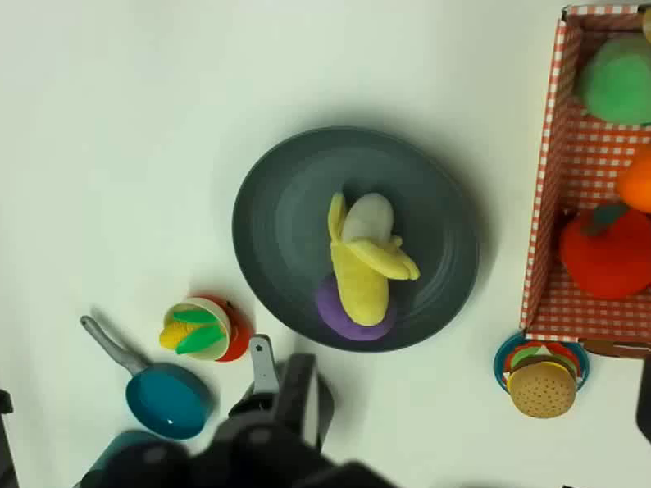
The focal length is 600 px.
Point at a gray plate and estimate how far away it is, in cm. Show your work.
Position in the image: (284, 184)
Opposite edges: (232, 227), (481, 251)
Size in pixels = sqrt((481 - 232)^2 + (251 - 227)^2) = 250 px
True size: about 26.0 cm
Distance from the camera = focal length * true size / size in pixels = 600 * 26.0 / 250 = 62.4 cm
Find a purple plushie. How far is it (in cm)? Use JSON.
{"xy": [340, 320], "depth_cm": 61.2}
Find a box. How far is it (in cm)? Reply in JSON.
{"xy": [545, 175], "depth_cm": 46.5}
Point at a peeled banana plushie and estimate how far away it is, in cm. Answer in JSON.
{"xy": [361, 275], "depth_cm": 56.1}
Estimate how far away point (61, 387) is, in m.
0.877
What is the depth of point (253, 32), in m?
0.550
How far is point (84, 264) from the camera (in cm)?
74.0
